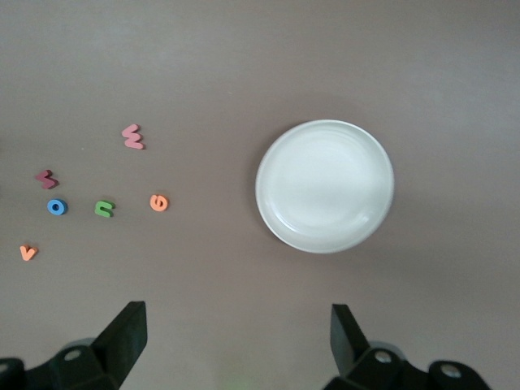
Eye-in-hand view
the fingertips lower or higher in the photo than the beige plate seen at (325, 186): lower
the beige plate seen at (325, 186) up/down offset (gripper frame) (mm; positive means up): 38
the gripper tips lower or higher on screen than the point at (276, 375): higher
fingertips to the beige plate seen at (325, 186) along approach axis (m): 0.319
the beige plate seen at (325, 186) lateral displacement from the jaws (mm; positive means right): 110
